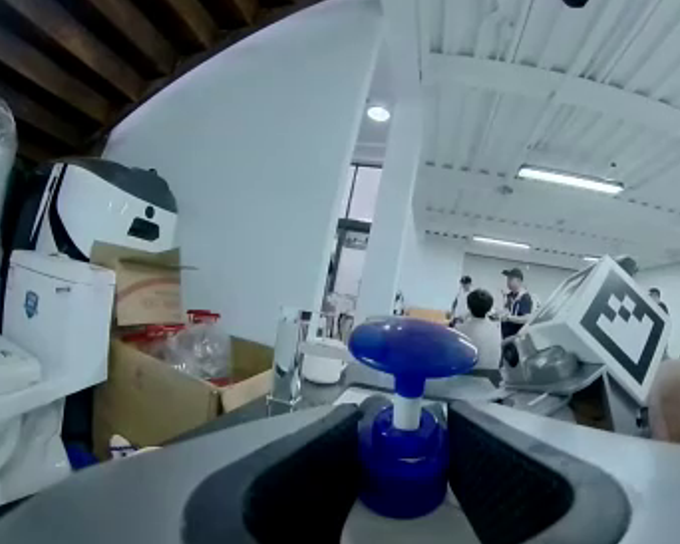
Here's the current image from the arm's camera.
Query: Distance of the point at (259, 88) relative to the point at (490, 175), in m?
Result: 3.130
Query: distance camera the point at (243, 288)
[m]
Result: 1.352
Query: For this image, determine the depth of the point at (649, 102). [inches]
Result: 53.2
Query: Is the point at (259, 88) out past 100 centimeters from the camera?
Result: yep
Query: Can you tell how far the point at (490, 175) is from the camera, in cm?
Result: 347.1
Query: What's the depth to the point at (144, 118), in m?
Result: 1.672
